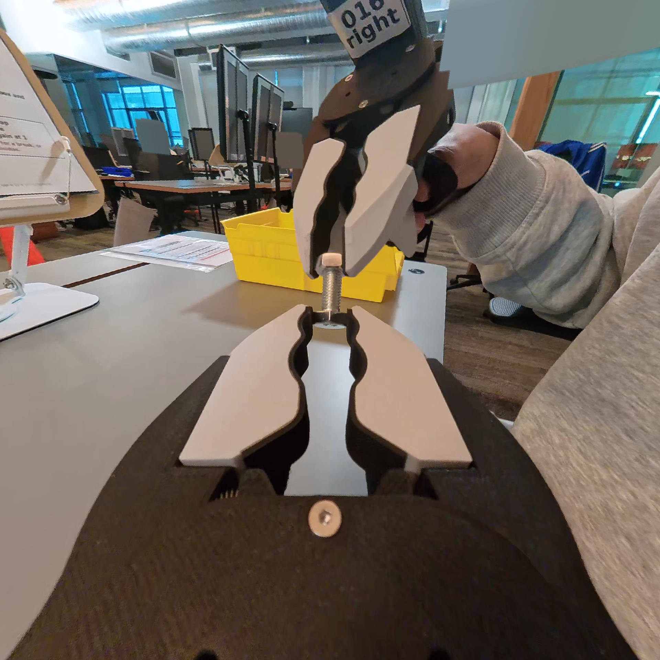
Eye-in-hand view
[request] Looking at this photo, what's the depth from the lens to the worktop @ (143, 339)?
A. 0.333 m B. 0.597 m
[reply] A.
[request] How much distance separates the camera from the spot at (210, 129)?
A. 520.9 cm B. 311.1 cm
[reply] B.
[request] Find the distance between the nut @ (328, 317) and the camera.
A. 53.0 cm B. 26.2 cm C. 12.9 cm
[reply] C.
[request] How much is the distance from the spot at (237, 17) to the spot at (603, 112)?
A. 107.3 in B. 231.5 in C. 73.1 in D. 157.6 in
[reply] B.
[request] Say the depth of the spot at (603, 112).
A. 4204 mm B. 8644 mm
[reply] A.
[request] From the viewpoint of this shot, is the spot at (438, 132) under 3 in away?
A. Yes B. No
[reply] B.
